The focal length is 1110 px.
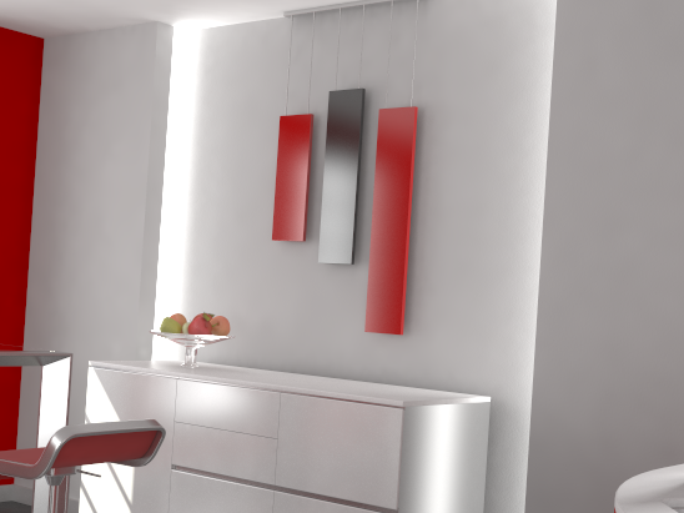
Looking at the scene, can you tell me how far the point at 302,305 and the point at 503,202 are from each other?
46.3 inches

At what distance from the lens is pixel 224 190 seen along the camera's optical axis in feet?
18.5

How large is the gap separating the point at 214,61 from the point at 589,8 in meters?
2.24

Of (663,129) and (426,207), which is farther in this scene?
(426,207)

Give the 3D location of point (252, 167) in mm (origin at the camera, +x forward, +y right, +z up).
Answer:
(5531, -442, 439)

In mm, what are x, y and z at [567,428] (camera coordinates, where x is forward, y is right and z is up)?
(4106, 845, -646)

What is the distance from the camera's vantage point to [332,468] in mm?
4196

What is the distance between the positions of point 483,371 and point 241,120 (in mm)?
1888

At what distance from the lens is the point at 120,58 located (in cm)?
591

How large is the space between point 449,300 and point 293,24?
1.64 m

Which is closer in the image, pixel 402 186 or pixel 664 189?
pixel 664 189

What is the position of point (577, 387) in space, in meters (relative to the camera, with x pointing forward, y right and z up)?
(4.09, 0.88, -0.49)

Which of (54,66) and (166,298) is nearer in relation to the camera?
(166,298)

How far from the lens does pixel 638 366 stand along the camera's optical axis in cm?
395

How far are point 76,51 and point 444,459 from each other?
129 inches

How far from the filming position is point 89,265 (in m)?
5.95

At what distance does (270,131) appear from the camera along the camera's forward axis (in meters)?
5.47

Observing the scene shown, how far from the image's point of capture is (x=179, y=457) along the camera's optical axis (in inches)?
186

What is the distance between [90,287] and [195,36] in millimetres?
1435

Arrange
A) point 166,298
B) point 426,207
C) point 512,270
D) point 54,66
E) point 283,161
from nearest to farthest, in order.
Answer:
point 512,270 → point 426,207 → point 283,161 → point 166,298 → point 54,66

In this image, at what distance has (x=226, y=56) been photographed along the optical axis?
225 inches

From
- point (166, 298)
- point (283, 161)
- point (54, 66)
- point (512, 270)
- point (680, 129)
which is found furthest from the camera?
point (54, 66)

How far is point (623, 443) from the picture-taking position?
3.96m
